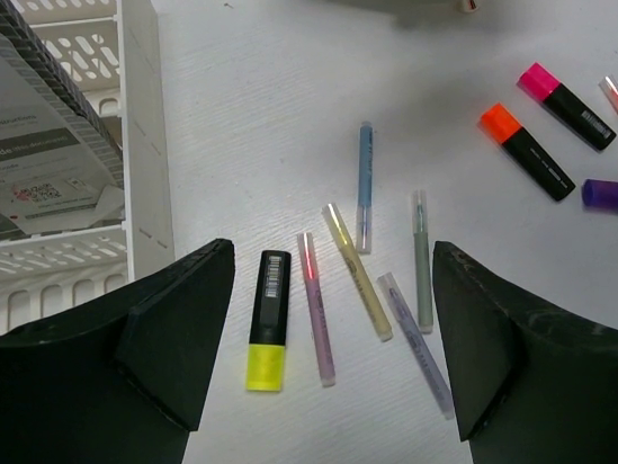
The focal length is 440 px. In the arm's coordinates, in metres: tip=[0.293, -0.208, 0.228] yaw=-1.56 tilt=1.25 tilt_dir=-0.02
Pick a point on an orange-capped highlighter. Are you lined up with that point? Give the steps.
Orange-capped highlighter: at (499, 123)
Spot straight below the gripper: (312, 316)
Error right in the picture ≈ 0.166 m
Error up in the picture ≈ 0.175 m
Picture right, in the arm's axes = (cos(yaw), sin(yaw)) = (cos(-1.56), sin(-1.56)) = (0.011, -1.000)
Picture up, in the arm's axes = (-sin(yaw), cos(yaw)) = (1.000, 0.011)
Move = error right × picture right + error up × picture up = 0.166 × (0.011, -1.000) + 0.175 × (1.000, 0.011) = (0.177, -0.164) m
Target = tip + move = (0.293, -0.208) + (0.177, -0.164) = (0.470, -0.372) m
Distance to move = √(0.177² + (-0.164)²) = 0.241 m
Lined up (within 0.02 m)? 0.241 ≥ 0.02, so no
